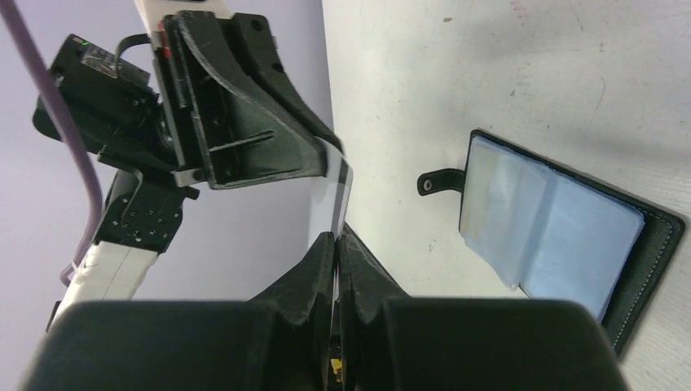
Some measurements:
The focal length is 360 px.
Query: How far forward, along the gripper's axis, is the card holder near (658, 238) from the tips of the jaws? Don't use digits.
Result: One centimetre
Query: Do we move right or left to line up with the card holder?
Result: Right
